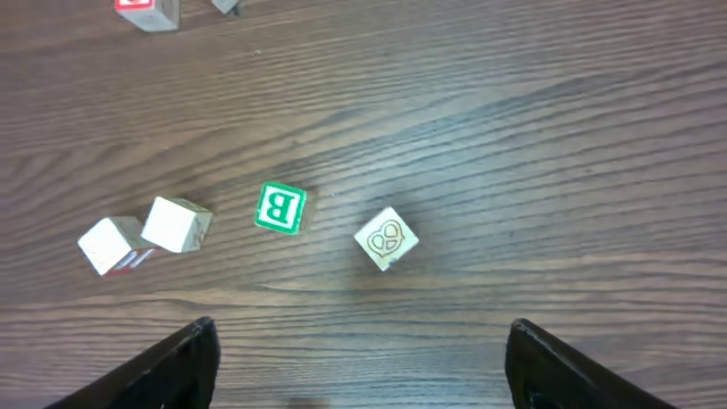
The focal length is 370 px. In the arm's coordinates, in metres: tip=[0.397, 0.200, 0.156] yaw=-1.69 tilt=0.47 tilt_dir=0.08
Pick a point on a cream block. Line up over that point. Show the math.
Cream block: at (386, 238)
Where the gripper would land: (383, 267)
Gap right in the picture ≈ 0.002 m
Gap up in the picture ≈ 0.018 m
Picture right, in the arm's axes = (cos(yaw), sin(yaw)) = (cos(-1.69), sin(-1.69)) = (-0.119, -0.993)
Picture up, in the arm's axes = (-sin(yaw), cos(yaw)) = (0.993, -0.119)
Move = gap right × picture right + gap up × picture up = 0.002 × (-0.119, -0.993) + 0.018 × (0.993, -0.119) = (0.018, -0.004) m
Target = tip + move = (0.397, 0.200) + (0.018, -0.004) = (0.415, 0.196) m
Length of the move = √(0.018² + (-0.004)²) = 0.018 m
Lined up before moving (within 0.02 m)? 0.018 < 0.02, so yes
